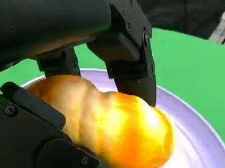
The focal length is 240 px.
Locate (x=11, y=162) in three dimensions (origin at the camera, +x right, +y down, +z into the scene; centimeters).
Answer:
(-3.5, 2.7, 8.1)

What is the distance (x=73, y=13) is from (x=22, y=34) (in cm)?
1.8

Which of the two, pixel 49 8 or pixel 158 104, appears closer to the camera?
pixel 49 8

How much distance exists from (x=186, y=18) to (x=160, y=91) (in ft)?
2.51

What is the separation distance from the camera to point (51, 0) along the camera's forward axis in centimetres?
6.7

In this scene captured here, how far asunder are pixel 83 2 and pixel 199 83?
0.30 meters

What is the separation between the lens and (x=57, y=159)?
0.09 m

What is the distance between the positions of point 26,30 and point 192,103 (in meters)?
0.27

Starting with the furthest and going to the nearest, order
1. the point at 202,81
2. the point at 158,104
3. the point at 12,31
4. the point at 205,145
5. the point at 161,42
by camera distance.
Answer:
the point at 161,42
the point at 202,81
the point at 158,104
the point at 205,145
the point at 12,31

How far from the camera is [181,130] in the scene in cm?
23.5

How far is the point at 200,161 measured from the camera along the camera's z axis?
20.8 centimetres

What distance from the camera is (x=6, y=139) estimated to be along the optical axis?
3.12 inches

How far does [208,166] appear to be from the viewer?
7.93 inches

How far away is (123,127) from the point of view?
11.4 cm

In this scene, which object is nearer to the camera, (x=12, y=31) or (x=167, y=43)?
(x=12, y=31)

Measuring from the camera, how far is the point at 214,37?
3.194 feet

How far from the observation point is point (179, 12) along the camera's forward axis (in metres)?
0.92

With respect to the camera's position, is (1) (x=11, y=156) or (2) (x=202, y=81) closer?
(1) (x=11, y=156)

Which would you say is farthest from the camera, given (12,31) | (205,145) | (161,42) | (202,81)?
(161,42)

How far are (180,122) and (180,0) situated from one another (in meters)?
0.77

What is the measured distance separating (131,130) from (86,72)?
5.91 inches

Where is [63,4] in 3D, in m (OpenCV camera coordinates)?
(-0.014, -0.023, 0.070)

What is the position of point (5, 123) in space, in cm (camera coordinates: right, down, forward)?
(-3.6, 1.3, 7.9)
